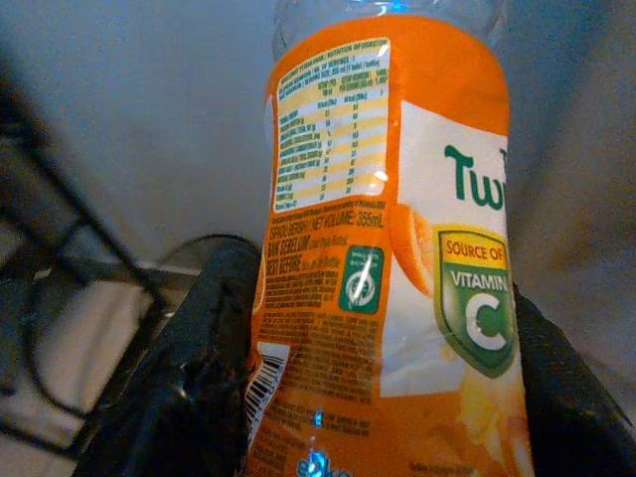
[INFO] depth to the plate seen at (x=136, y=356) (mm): not found
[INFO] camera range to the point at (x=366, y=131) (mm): 64
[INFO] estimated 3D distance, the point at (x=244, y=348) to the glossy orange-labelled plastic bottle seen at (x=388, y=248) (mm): 30
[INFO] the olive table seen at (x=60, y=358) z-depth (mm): not in this picture
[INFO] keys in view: no
